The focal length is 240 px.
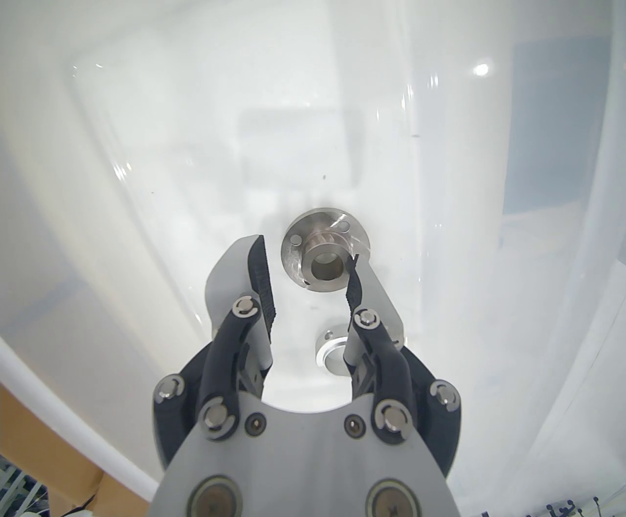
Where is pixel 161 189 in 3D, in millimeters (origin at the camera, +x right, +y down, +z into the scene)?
(-88, -44, 140)

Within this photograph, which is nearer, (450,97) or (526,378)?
(450,97)

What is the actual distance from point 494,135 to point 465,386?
0.706ft

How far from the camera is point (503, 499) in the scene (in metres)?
0.554

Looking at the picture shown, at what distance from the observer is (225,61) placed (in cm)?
11.1

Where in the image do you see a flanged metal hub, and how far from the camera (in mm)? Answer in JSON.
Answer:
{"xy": [322, 254], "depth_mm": 138}

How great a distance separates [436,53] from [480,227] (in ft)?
0.332

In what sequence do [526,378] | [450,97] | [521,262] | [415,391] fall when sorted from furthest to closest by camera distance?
[526,378] > [521,262] > [450,97] > [415,391]

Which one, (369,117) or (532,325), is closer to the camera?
(369,117)

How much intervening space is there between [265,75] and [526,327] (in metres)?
0.264

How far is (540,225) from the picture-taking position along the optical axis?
0.143 meters

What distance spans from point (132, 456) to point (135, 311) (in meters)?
0.101

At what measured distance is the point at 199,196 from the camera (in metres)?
0.141

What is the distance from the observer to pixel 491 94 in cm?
11.3

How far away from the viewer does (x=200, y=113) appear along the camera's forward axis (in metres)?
0.122

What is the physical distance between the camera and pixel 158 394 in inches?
2.72

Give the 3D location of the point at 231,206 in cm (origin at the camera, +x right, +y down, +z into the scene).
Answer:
(-4.6, -3.4, 14.4)

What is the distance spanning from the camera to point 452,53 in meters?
0.107
